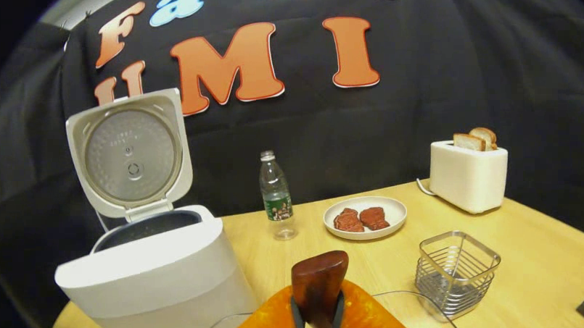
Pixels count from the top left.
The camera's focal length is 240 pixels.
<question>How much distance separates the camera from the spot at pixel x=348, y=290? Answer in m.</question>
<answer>0.111 metres</answer>
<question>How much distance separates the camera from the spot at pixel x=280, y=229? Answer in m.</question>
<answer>0.516 metres</answer>
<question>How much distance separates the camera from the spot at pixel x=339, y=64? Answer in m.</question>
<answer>0.681 metres</answer>
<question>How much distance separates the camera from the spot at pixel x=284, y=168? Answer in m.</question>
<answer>0.755 metres</answer>
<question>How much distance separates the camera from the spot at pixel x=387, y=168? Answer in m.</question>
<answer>0.757 metres</answer>
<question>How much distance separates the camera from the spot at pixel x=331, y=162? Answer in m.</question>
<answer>0.751 metres</answer>
